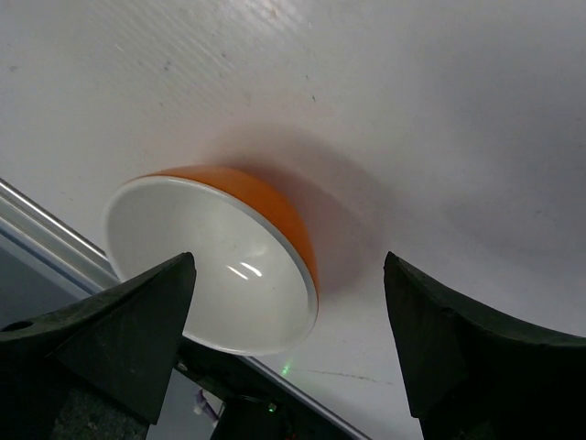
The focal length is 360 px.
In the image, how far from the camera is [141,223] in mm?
191

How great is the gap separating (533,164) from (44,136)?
0.285 m

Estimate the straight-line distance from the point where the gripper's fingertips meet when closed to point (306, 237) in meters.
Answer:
0.026

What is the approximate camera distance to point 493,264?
189 millimetres

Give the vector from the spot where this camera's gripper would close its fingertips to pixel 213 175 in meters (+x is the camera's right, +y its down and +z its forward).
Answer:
(-0.032, -0.037, 0.007)

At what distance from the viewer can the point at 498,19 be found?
0.424 ft

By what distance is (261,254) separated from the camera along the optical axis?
0.780 feet

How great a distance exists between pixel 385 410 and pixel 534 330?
26.7 cm

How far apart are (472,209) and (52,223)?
31.0 cm

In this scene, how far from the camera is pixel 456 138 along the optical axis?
15.8 centimetres

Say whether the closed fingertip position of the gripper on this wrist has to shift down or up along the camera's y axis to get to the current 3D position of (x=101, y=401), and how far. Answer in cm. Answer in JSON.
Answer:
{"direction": "down", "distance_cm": 2.3}

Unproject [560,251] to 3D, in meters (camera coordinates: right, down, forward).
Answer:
(0.126, 0.016, 0.173)

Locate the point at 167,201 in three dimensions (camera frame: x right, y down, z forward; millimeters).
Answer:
(-71, -9, 192)

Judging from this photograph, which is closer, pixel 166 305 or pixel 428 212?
pixel 166 305

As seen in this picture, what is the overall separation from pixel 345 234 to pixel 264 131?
0.240 ft

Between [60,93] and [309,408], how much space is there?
0.319 meters

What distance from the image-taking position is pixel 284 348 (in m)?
0.193

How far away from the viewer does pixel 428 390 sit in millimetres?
94

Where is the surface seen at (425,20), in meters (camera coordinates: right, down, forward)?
(0.048, -0.076, 0.136)

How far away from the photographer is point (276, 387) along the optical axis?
332 millimetres

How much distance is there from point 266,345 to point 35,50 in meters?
0.210

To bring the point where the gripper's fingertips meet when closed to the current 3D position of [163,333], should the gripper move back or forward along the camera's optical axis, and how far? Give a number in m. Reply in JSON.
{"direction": "back", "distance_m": 0.033}

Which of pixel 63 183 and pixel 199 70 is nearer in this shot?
pixel 199 70

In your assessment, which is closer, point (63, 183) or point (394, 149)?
point (394, 149)

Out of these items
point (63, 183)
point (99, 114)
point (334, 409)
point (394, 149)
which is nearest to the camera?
point (394, 149)

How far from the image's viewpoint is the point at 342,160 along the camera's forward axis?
0.593 ft

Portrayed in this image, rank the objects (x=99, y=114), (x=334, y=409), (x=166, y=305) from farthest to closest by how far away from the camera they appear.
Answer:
(x=334, y=409) > (x=99, y=114) > (x=166, y=305)
